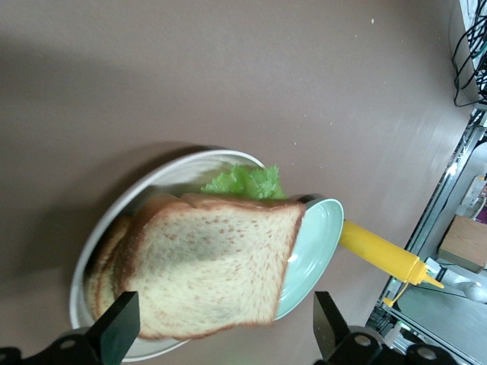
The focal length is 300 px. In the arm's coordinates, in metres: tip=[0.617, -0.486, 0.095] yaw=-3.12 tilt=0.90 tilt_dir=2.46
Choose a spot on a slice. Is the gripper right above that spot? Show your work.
Slice: pixel (203, 258)
Where the gripper would land: (173, 245)
Offset right in the picture ≈ 0.018 m
Offset up in the picture ≈ -0.022 m
Picture right, in the arm's axes = (cos(yaw), sin(yaw)) = (cos(-3.12), sin(-3.12)) = (-1.000, -0.022)
Picture up, in the arm's axes = (-sin(yaw), cos(yaw)) = (0.022, -1.000)
Move = offset right × picture right + offset up × picture up = 0.018 × (-1.000, -0.022) + (-0.022) × (0.022, -1.000) = (-0.018, 0.022) m
Goal = tip + move = (0.617, -0.486) + (-0.018, 0.022) = (0.599, -0.464) m
Distance to move = √((-0.018)² + 0.022²) = 0.028 m
Lined up (within 0.02 m)? 0.028 ≥ 0.02, so no
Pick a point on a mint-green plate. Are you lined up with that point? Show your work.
Mint-green plate: pixel (320, 231)
Where the gripper would land: (173, 245)
Offset right in the picture ≈ 0.260 m
Offset up in the picture ≈ -0.190 m (measured in the arm's xy plane; from this camera angle, the point appears above the landing spot)
Picture right, in the arm's axes = (cos(yaw), sin(yaw)) = (cos(-3.12), sin(-3.12)) = (-1.000, -0.022)
Picture up, in the arm's axes = (-sin(yaw), cos(yaw)) = (0.022, -1.000)
Move = offset right × picture right + offset up × picture up = 0.260 × (-1.000, -0.022) + (-0.190) × (0.022, -1.000) = (-0.264, 0.184) m
Goal = tip + move = (0.617, -0.486) + (-0.264, 0.184) = (0.353, -0.302) m
Distance to move = √((-0.264)² + 0.184²) = 0.322 m
Lined up (within 0.02 m)? 0.322 ≥ 0.02, so no
